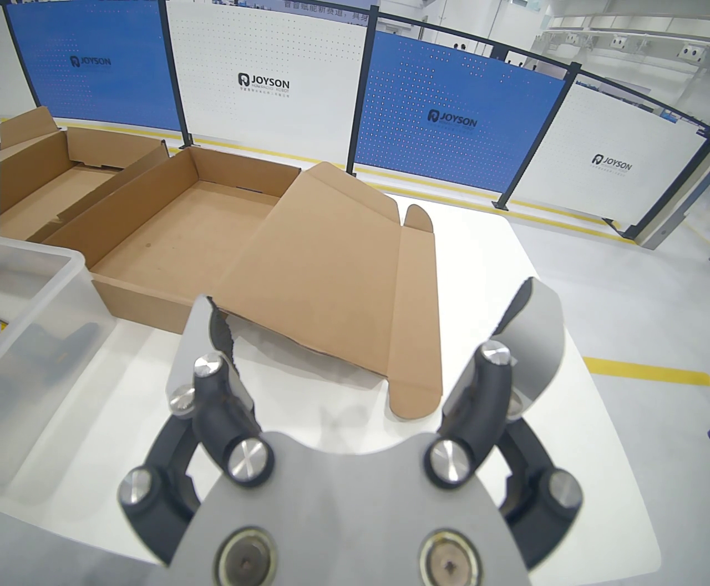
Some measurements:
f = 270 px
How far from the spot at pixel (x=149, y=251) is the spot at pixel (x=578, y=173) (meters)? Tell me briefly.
distance from the spot at pixel (x=578, y=173) to the spot at pixel (x=149, y=251) is roughly 2.975 m
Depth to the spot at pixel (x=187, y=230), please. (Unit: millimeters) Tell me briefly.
The estimated depth of the spot at pixel (x=187, y=230) from the camera is 404 mm.
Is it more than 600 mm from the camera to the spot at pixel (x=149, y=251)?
nope
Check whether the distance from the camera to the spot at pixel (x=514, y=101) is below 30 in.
nope
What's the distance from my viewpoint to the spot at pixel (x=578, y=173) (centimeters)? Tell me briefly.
The depth of the spot at pixel (x=578, y=173) is 217.9 cm.
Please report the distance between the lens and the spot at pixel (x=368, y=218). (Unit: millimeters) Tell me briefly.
Along the camera's viewing axis, the spot at pixel (x=368, y=218) is 460 mm out.
